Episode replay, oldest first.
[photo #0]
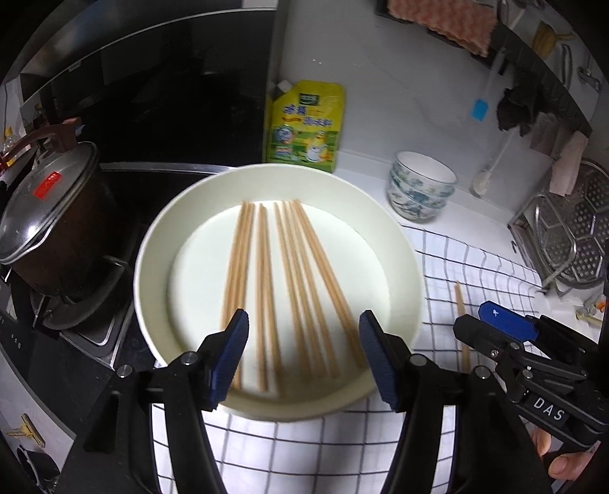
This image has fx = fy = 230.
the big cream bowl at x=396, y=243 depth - 26.2 centimeters
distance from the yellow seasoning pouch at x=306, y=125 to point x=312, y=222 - 19.4 centimeters
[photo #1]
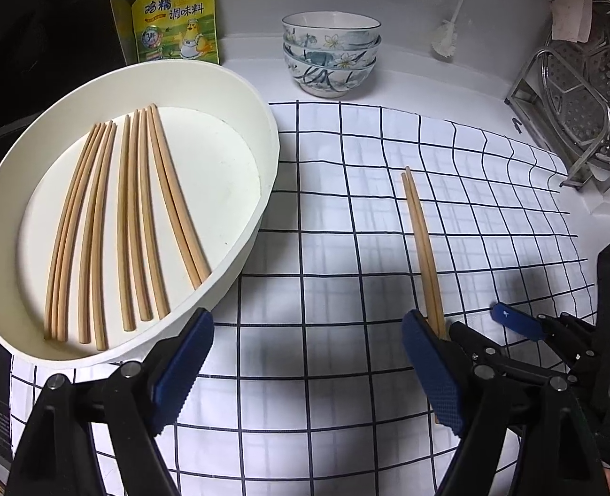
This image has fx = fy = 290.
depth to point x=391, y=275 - 22.9 centimeters
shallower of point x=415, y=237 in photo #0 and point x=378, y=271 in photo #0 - Point x=378, y=271 in photo #0
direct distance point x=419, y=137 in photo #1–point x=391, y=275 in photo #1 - 17.4 centimeters
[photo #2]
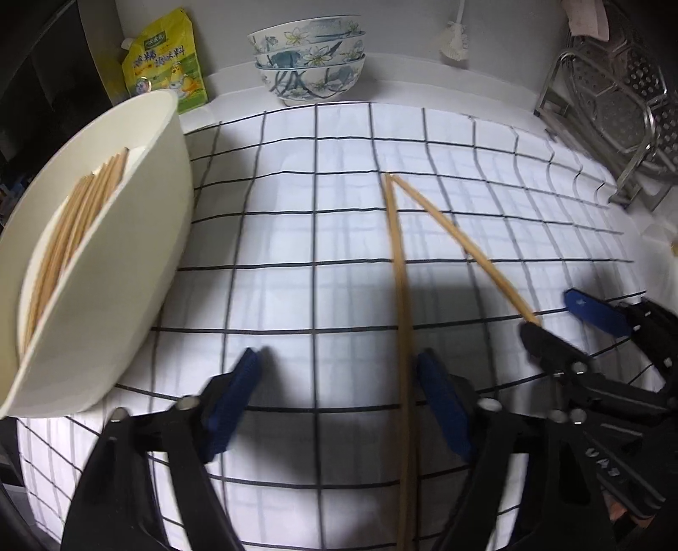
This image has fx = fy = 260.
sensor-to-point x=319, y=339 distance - 12.5 centimeters
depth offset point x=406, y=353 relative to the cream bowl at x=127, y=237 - 4.2 centimeters
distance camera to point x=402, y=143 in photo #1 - 29.5 centimeters
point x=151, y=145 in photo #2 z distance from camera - 7.9 centimeters
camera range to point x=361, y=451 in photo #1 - 16.4 centimeters
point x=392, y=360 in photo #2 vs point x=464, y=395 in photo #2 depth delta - 4.4 centimeters
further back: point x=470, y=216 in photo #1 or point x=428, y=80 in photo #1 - Point x=428, y=80 in photo #1
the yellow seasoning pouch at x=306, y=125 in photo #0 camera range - 37.0 centimeters
